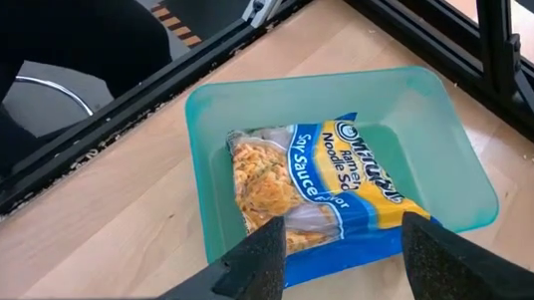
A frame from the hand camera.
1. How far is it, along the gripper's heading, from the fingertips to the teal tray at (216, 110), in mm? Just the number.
165
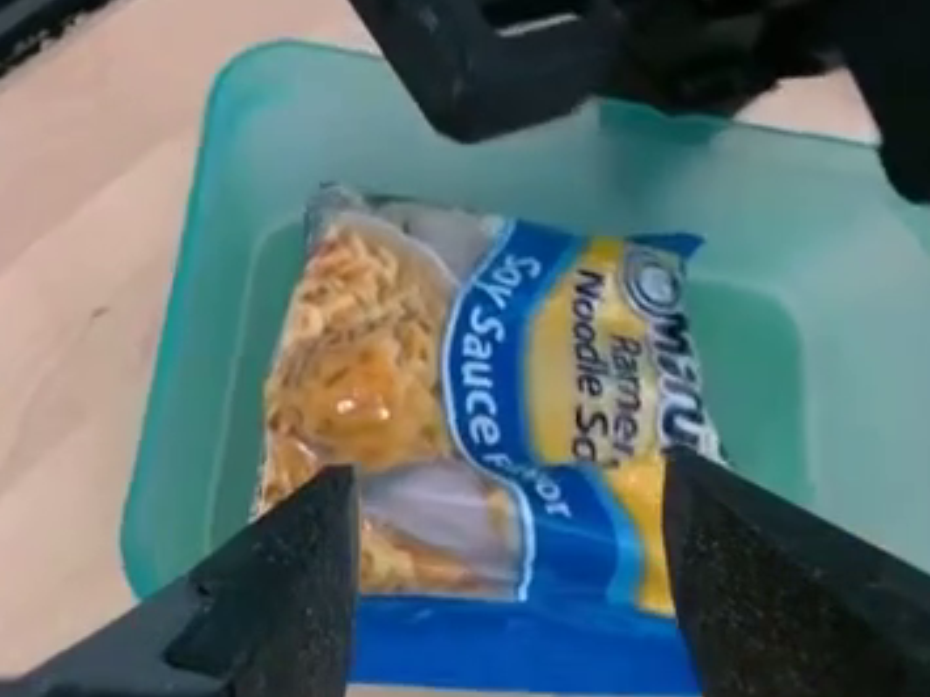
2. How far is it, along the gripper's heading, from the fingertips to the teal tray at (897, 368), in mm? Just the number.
155
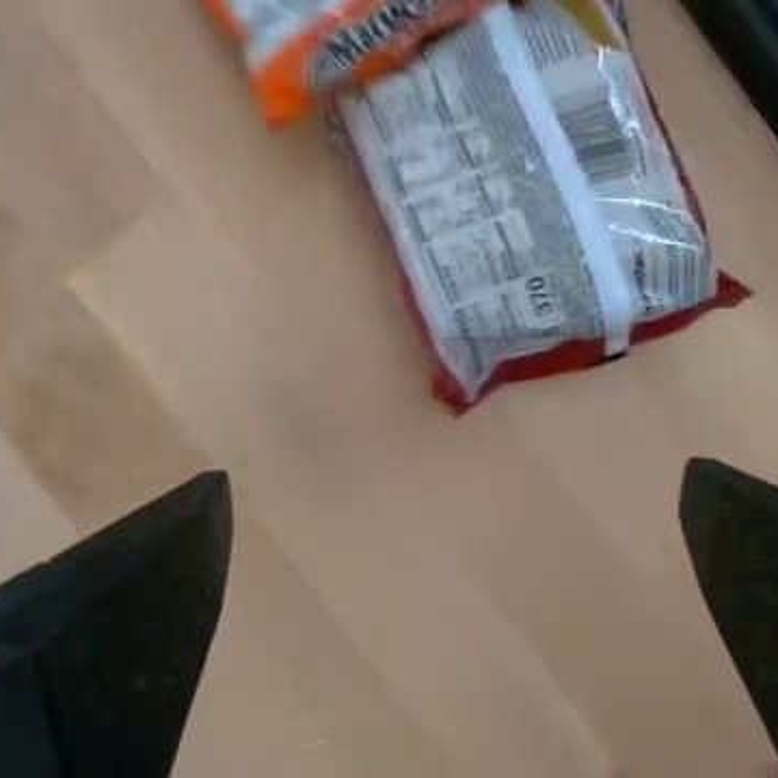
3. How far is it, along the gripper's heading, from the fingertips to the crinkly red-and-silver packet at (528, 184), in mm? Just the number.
138
